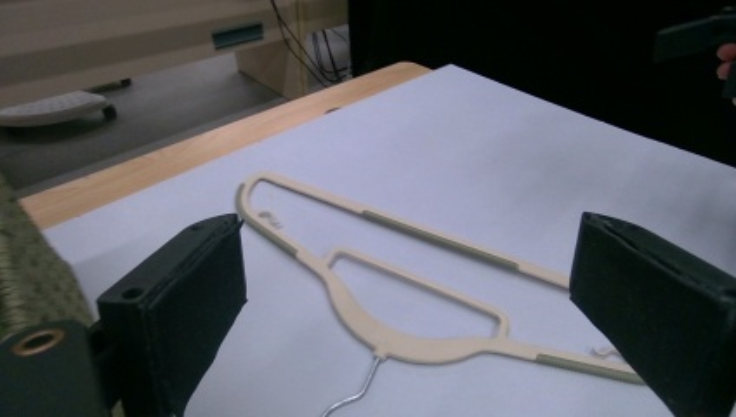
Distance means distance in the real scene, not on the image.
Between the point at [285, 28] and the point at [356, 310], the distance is 1526 millimeters.
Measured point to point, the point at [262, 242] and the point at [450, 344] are 179 millimeters apart.
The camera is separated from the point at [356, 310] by 283 millimeters.
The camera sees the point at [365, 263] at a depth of 320 millimeters.
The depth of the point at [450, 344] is 267 millimeters.
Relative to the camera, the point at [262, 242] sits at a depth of 334 millimeters.
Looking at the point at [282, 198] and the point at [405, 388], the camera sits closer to the point at [405, 388].
